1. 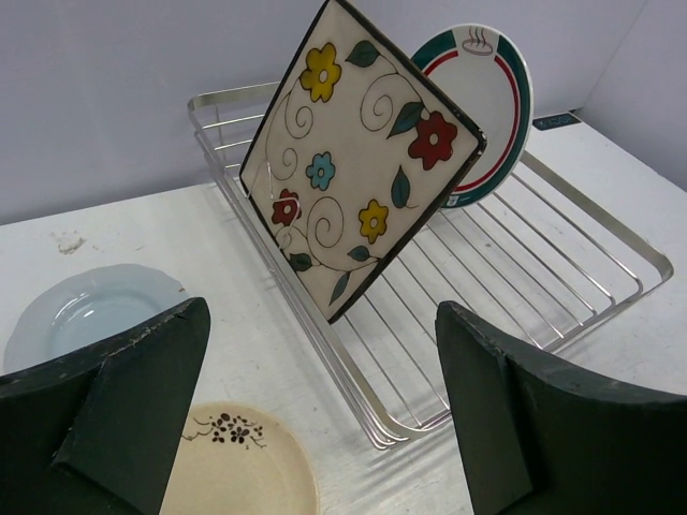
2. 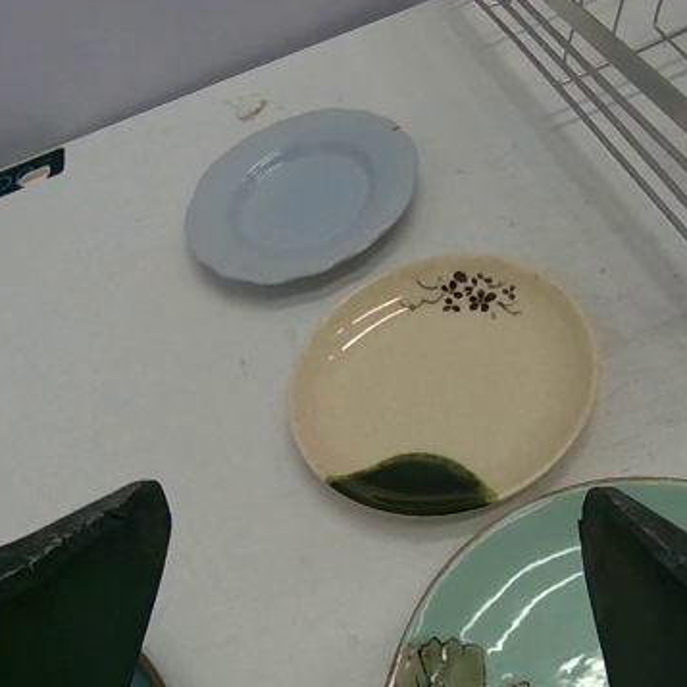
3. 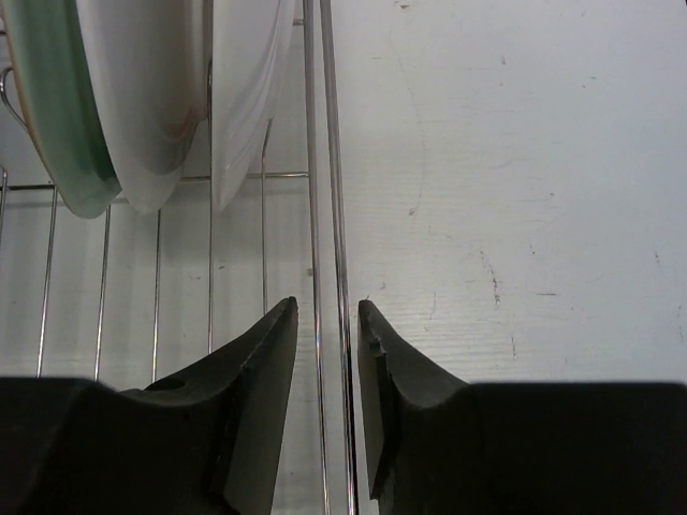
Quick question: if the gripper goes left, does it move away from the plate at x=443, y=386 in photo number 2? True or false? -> True.
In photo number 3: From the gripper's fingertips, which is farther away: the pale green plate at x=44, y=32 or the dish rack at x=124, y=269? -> The dish rack.
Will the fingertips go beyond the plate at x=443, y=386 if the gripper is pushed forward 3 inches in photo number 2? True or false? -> False.
